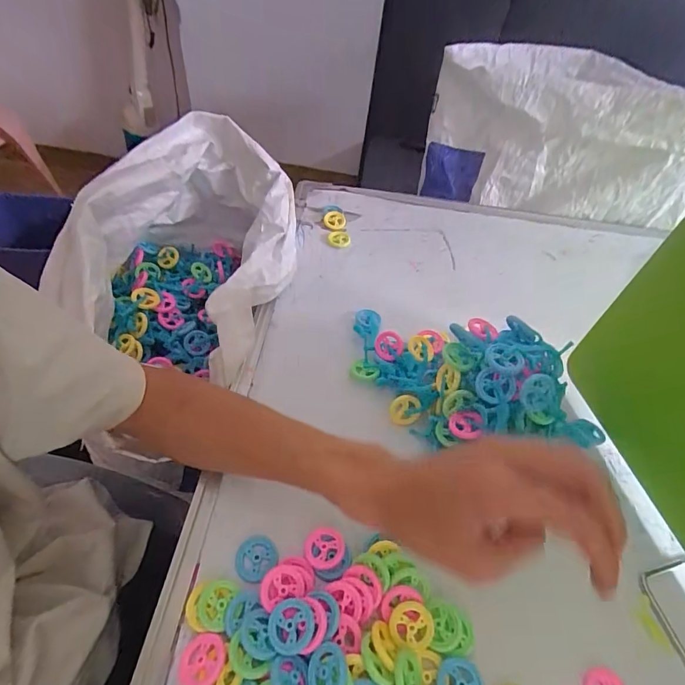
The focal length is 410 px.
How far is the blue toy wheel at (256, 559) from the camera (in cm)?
30.3
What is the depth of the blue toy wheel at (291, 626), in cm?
26.3
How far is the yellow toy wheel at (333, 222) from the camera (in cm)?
58.3
